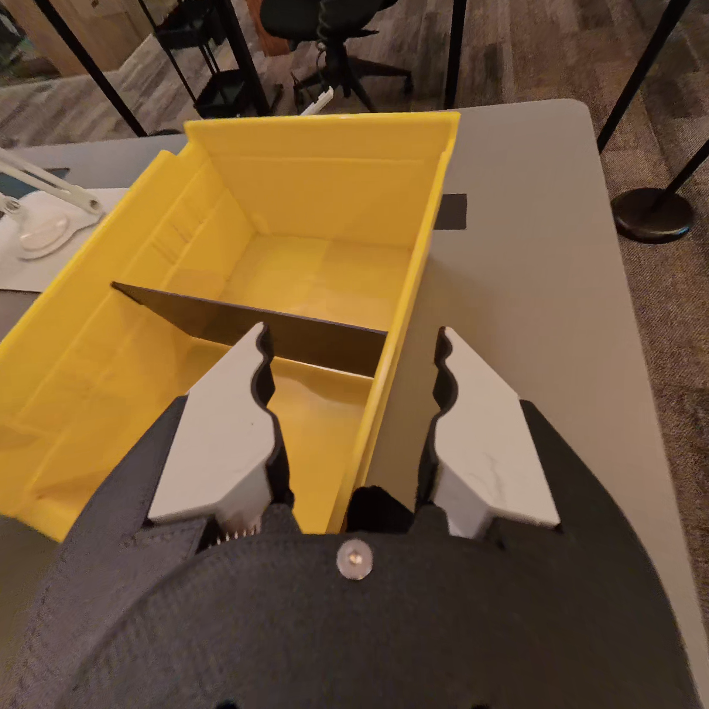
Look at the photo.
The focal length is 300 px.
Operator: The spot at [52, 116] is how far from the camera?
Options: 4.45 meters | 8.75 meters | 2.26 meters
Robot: 2.26 meters
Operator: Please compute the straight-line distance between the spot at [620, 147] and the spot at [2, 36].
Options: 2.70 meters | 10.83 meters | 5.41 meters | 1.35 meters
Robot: 5.41 meters
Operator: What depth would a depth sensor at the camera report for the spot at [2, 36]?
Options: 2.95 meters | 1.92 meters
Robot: 2.95 meters
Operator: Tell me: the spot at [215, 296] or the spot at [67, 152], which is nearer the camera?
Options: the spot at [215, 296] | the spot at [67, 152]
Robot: the spot at [215, 296]
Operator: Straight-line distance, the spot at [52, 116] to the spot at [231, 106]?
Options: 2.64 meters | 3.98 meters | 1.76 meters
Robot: 1.76 meters
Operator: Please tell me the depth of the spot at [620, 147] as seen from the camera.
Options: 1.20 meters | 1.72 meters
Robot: 1.20 meters
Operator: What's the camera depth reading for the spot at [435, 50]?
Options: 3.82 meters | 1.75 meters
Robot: 1.75 meters
